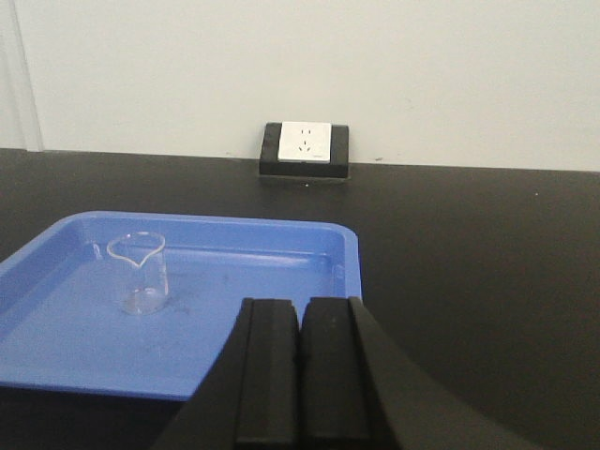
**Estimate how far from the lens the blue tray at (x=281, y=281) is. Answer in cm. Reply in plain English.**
In this image, the depth of the blue tray at (x=281, y=281) is roughly 47.7 cm.

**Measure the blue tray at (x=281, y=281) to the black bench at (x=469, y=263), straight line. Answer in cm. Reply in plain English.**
The segment joining the blue tray at (x=281, y=281) and the black bench at (x=469, y=263) has a length of 21.0 cm.

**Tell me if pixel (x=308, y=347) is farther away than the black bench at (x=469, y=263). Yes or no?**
no

